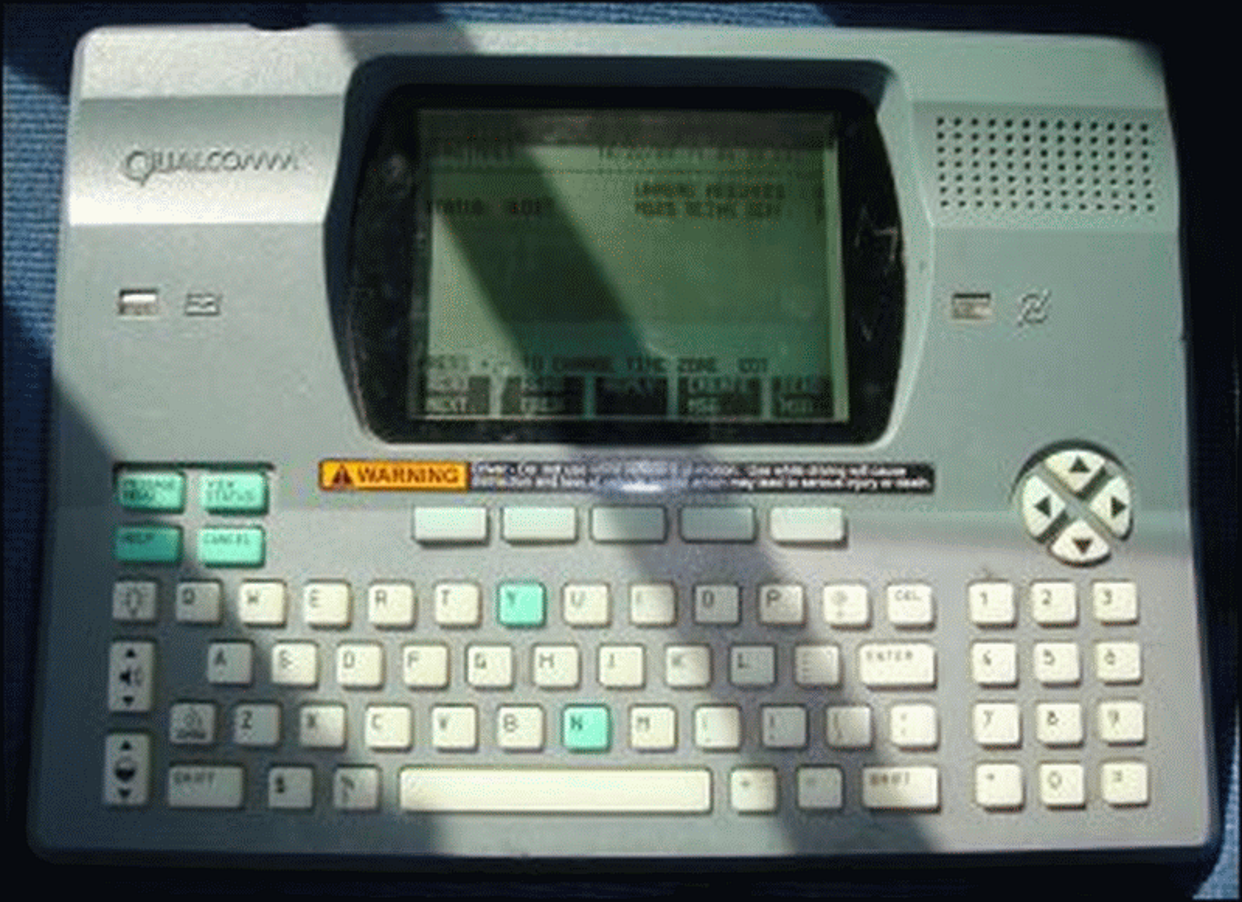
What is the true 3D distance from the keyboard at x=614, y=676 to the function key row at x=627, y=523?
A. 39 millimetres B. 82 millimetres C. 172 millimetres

A.

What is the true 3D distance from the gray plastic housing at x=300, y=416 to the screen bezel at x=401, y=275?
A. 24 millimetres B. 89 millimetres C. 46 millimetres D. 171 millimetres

C.

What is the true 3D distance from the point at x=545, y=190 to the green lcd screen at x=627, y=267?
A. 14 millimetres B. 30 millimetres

B.

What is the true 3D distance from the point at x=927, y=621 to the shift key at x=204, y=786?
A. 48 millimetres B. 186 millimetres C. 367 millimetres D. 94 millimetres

B.

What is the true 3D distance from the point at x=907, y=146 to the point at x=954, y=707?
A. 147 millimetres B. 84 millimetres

A.

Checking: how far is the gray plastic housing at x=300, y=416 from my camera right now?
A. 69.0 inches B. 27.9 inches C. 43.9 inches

B.

